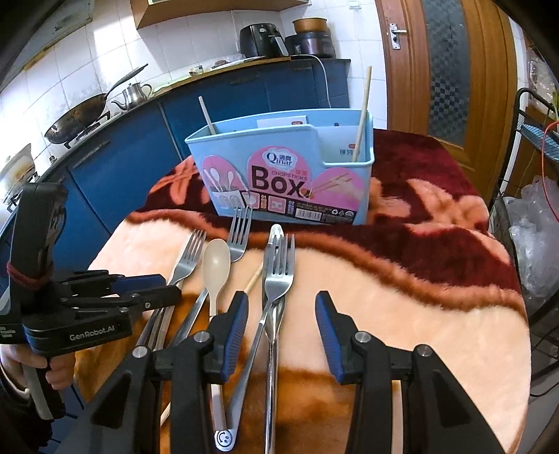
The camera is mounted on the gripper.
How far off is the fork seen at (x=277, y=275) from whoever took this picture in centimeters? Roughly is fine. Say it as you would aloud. Seventeen centimetres
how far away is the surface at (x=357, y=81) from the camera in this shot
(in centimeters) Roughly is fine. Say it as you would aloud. One hundred eight centimetres
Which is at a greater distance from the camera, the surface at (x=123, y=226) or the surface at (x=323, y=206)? The surface at (x=123, y=226)
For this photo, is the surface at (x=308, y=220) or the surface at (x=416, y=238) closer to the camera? The surface at (x=416, y=238)
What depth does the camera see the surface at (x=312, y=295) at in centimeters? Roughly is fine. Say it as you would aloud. Sixteen centimetres
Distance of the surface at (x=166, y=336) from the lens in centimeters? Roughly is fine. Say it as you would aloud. Sixteen centimetres
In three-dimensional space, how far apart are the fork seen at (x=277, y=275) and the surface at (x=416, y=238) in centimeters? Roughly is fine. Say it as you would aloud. Fourteen centimetres
